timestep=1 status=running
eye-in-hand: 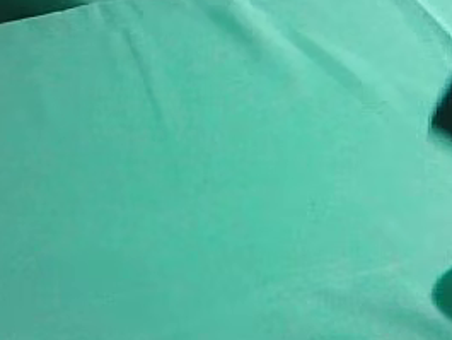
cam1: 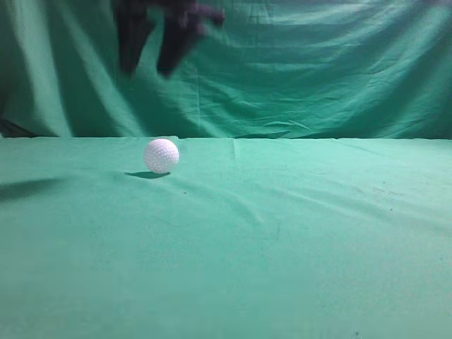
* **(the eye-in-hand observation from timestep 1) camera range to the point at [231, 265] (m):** 0.461
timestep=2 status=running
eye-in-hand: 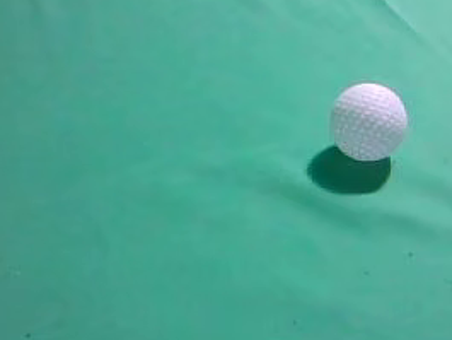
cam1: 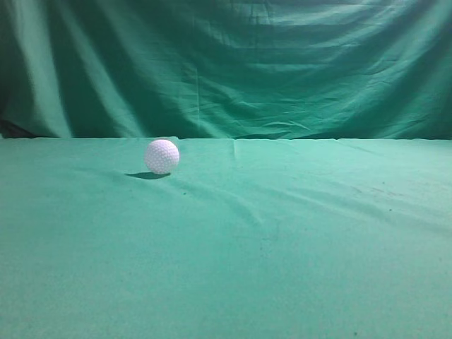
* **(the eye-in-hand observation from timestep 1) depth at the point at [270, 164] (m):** 0.525
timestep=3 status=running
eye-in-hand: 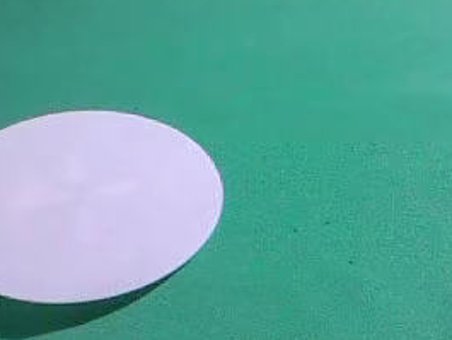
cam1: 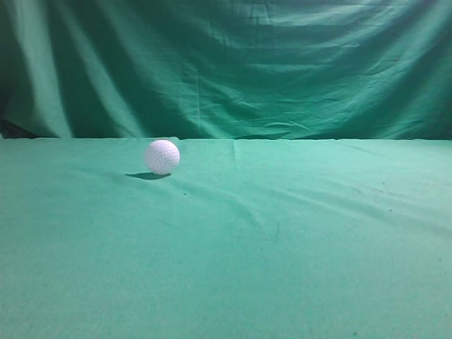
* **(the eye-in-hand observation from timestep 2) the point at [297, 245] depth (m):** 0.395
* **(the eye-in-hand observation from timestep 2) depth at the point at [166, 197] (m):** 0.423
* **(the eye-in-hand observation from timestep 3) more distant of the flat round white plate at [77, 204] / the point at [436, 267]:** flat round white plate at [77, 204]
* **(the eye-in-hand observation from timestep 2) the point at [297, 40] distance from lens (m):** 0.540
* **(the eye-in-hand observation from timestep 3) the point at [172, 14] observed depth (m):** 0.489
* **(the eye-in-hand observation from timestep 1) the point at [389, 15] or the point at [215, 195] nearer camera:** point at [215, 195]
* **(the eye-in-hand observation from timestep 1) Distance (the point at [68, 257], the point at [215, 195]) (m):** 0.094
